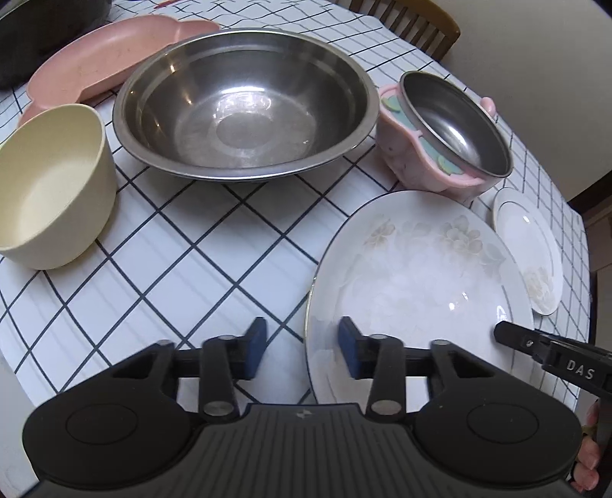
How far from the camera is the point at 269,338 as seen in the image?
166 mm

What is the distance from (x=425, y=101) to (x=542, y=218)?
22.6cm

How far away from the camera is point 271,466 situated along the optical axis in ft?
0.14

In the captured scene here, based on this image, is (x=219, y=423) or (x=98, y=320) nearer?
(x=219, y=423)

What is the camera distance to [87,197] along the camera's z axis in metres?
0.12

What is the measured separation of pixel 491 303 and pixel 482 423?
0.680ft

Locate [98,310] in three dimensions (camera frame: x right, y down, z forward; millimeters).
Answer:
(-128, 35, 143)

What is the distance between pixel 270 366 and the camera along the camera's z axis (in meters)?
0.16

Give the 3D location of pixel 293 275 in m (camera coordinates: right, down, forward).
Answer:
(-0.006, 0.013, 0.184)

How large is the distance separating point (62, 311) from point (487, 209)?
0.39 meters

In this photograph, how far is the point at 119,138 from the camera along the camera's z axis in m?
0.13

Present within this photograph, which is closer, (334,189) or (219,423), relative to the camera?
(219,423)

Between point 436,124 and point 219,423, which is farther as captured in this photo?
point 436,124

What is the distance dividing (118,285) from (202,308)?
0.193ft

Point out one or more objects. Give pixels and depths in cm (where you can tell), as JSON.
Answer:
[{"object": "cream bowl", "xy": [50, 184]}, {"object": "steel mixing bowl", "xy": [245, 104], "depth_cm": 22.9}]

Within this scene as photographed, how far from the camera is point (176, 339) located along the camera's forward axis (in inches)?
5.97

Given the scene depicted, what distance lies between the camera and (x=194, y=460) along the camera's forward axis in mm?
41

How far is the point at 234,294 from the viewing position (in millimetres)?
170
